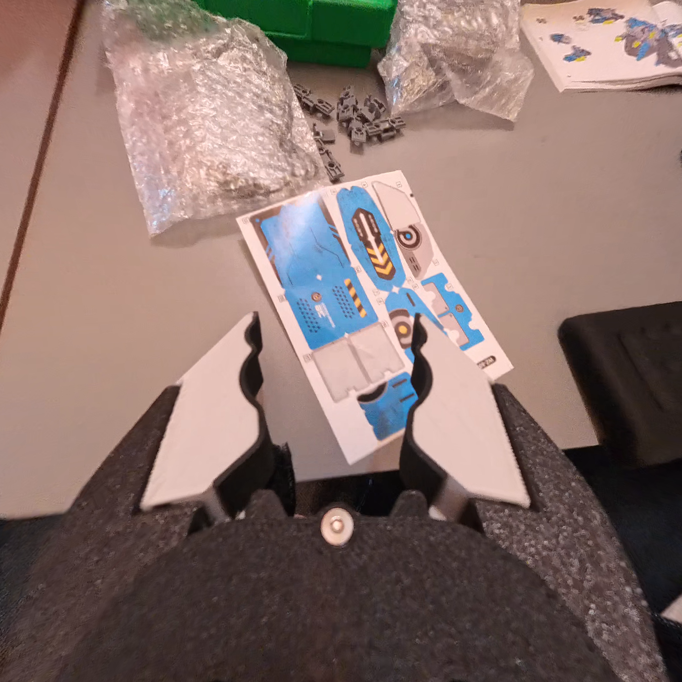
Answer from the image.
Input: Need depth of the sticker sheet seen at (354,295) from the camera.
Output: 19.4 cm from the camera.
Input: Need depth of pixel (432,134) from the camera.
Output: 25.3 cm from the camera.
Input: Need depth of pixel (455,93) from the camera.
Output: 24.8 cm from the camera.
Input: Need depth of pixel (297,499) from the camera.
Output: 16.1 cm from the camera.
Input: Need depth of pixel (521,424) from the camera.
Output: 7.6 cm from the camera.
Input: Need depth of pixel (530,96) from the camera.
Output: 29.0 cm from the camera.
